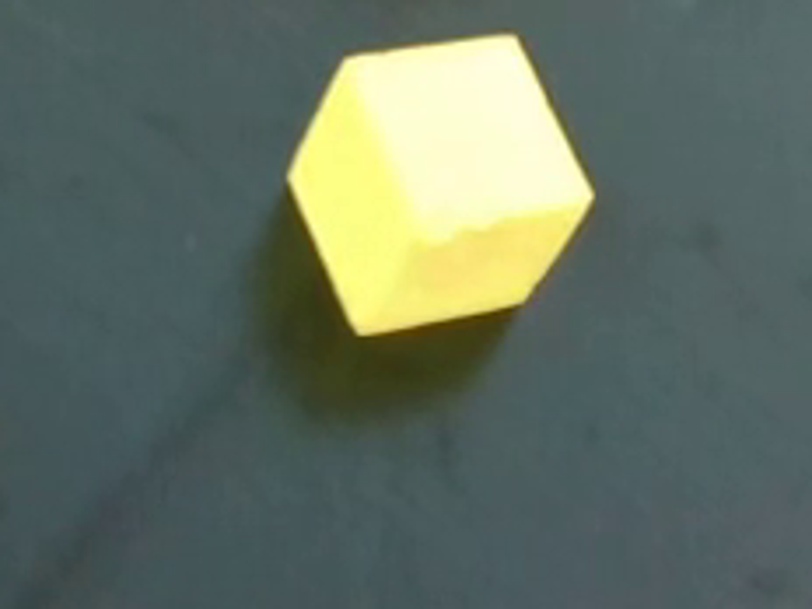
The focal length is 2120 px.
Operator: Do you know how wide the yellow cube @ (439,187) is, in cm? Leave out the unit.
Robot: 4.9
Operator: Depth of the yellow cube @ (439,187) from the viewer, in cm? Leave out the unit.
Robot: 35.5
